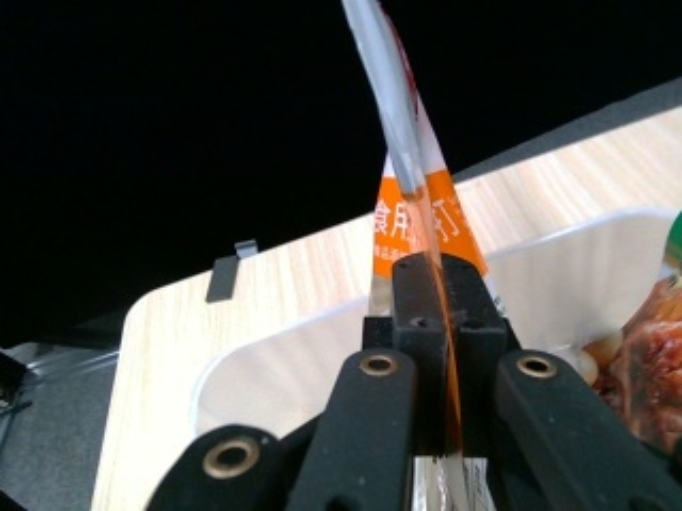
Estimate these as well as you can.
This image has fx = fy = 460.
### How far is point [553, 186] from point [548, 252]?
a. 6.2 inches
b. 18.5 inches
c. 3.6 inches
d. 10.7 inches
a. 6.2 inches

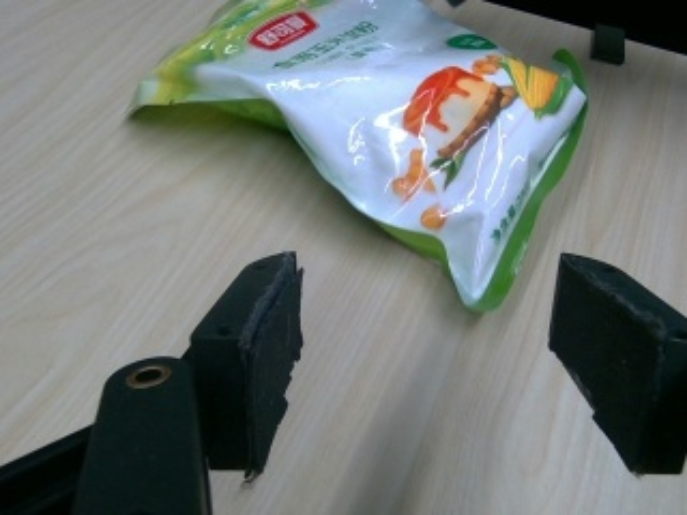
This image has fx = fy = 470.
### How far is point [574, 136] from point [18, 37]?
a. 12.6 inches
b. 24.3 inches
a. 12.6 inches

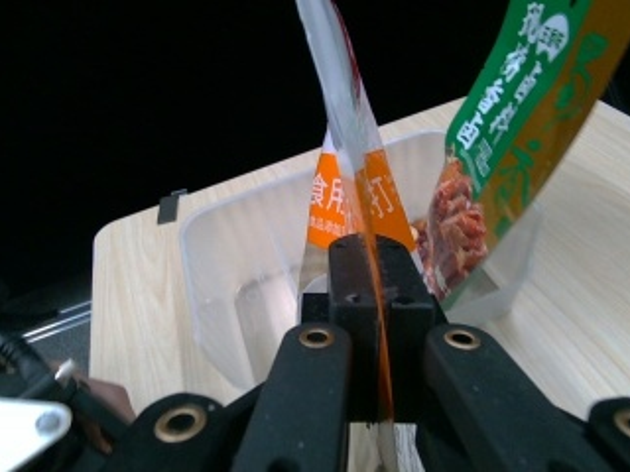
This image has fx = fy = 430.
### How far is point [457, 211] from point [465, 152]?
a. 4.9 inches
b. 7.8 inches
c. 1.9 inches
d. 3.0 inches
c. 1.9 inches

